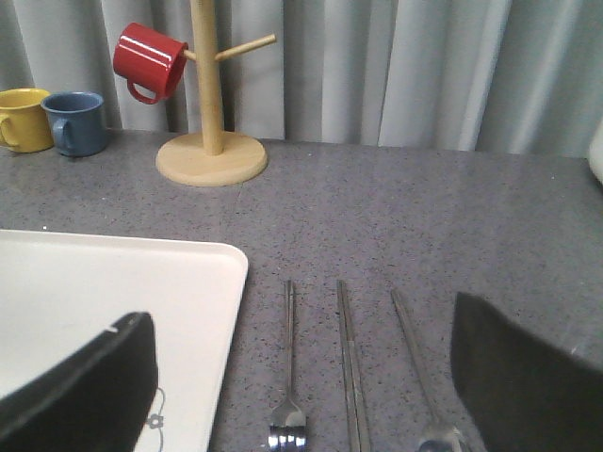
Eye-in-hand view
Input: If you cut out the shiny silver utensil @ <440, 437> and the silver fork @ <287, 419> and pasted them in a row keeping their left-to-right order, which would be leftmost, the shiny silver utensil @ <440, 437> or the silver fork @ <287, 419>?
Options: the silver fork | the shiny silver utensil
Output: the silver fork
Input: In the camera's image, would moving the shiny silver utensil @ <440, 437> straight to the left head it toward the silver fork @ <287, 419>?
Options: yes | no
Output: yes
